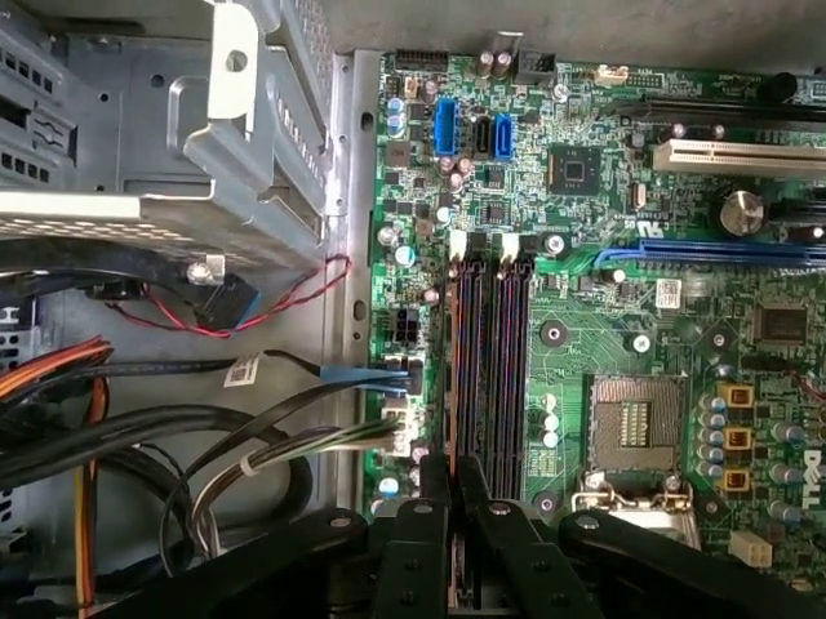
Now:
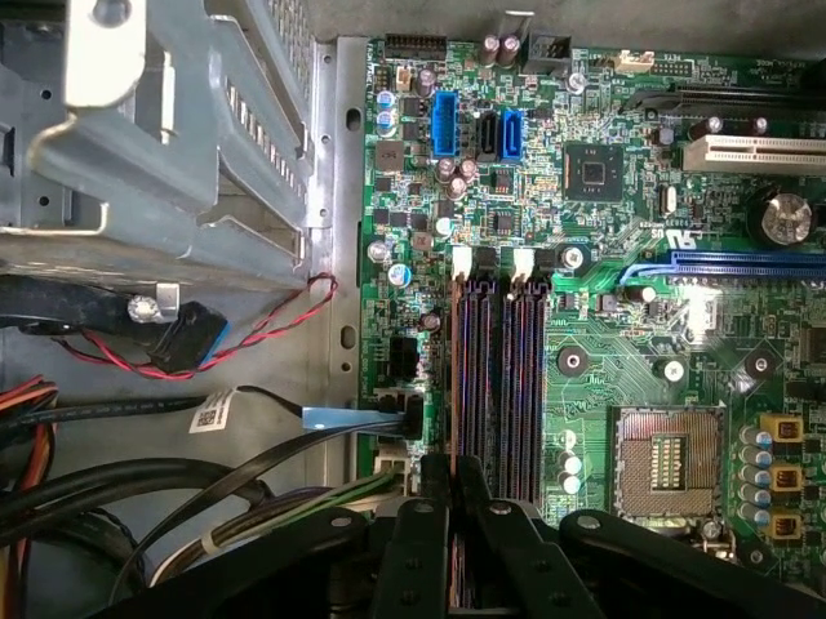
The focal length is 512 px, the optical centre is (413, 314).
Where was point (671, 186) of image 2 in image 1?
[642, 183]
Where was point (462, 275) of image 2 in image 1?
[458, 256]
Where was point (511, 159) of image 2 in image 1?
[502, 158]
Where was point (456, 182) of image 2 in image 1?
[454, 177]
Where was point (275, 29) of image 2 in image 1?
[307, 49]
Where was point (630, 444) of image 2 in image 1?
[602, 406]
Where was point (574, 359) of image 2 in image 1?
[555, 331]
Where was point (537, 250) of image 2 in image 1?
[522, 236]
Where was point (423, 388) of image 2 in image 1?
[424, 355]
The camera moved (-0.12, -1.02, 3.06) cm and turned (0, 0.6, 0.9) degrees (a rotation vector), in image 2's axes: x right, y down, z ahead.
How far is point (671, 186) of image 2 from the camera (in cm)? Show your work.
In image 1: (642, 183)
Lens distortion: small
With the camera's turn undone = (642, 183) rotated by (0, -0.6, -0.9) degrees = (634, 180)
Shift in x = 634 - 671 = -37 px
Pixels from centre = 634 - 413 = 221 px
Depth = (focal length * move right - pixels from centre * move ahead) / shift = (512 * (-0.12) - 221 * 3.06) / (-37) = (-61.44 - 676.26) / (-37) = -737.7 / (-37) = 19.9 cm
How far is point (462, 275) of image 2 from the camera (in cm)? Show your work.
In image 1: (458, 256)
Lens distortion: small
With the camera's turn undone = (458, 256) rotated by (0, -0.6, -0.9) degrees = (452, 255)
Shift in y = 255 - 275 = -20 px
Pixels from centre = 255 - 314 = -59 px
Depth = (focal length * move down - pixels from centre * move ahead) / shift = (512 * (-1.02) - (-59) * 3.06) / (-20) = (-522.24 - (-180.54)) / (-20) = -341.7 / (-20) = 17.1 cm
